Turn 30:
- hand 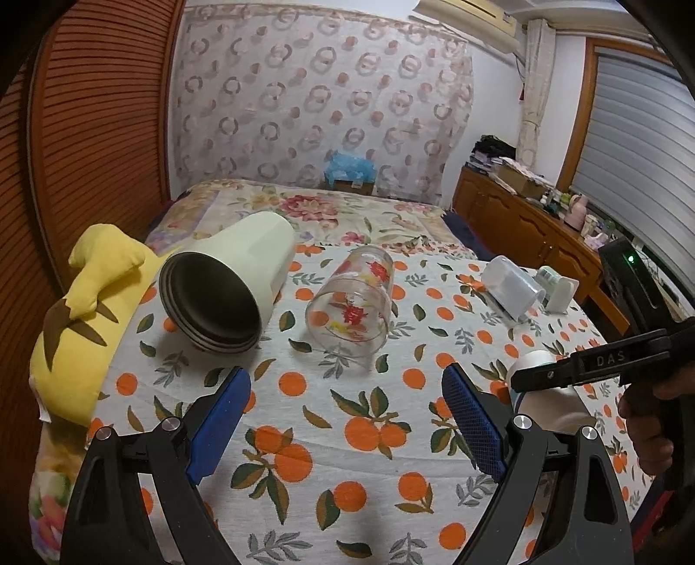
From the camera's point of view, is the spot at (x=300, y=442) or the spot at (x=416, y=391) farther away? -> The spot at (x=416, y=391).
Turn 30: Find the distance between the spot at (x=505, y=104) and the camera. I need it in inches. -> 62.9 inches.
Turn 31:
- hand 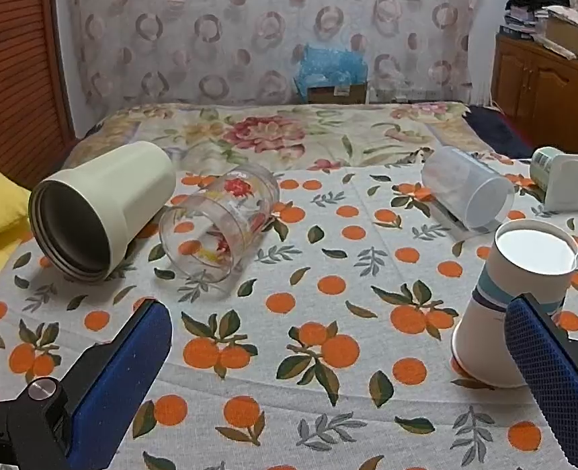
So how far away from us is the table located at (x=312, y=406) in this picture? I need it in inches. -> 8.9 inches.
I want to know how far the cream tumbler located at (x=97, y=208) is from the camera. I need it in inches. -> 11.0 inches.
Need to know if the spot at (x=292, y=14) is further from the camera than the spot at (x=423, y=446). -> Yep.
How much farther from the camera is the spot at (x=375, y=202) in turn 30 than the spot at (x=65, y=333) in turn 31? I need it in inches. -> 42.9 inches.
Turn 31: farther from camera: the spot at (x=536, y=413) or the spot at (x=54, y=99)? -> The spot at (x=54, y=99).
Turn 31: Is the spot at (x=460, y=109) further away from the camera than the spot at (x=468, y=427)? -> Yep.
